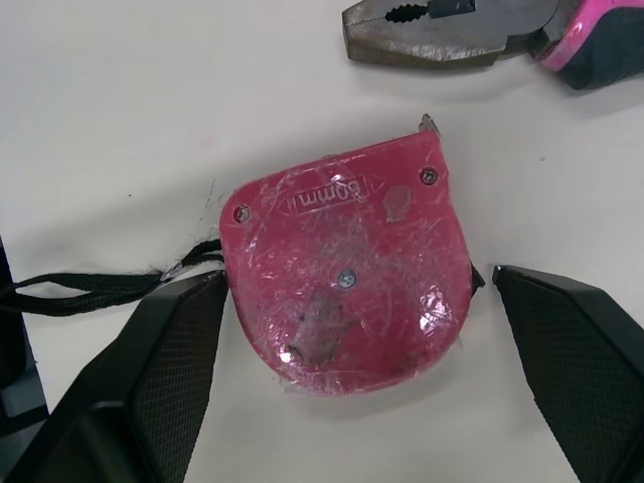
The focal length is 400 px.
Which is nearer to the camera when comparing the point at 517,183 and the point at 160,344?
the point at 160,344

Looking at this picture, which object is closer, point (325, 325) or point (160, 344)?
point (160, 344)

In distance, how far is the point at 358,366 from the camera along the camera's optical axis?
3.48 inches

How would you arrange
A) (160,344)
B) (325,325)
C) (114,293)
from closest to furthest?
(160,344) < (325,325) < (114,293)

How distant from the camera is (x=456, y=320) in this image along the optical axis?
0.089 m

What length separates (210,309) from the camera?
0.287 ft

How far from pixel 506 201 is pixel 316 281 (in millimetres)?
57

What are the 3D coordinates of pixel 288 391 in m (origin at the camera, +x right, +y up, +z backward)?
(-0.010, -0.040, -0.102)

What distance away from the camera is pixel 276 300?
3.60 inches

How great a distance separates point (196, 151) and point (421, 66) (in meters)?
0.067

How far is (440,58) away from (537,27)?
2.5 centimetres

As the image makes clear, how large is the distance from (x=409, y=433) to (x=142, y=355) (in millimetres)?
70

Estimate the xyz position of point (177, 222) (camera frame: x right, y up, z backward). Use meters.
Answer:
(-0.042, 0.005, -0.112)

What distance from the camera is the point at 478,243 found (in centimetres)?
10.5

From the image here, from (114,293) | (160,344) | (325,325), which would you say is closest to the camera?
(160,344)

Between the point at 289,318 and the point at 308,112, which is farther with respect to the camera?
the point at 308,112

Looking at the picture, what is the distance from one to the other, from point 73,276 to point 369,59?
104 mm

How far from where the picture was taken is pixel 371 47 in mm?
103

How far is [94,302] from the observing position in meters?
0.111

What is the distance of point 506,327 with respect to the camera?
10.1 cm

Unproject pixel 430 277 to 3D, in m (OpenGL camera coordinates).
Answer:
(0.024, -0.009, -0.090)

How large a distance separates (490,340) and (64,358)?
11.7 cm

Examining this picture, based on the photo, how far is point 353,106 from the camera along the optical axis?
0.368 ft
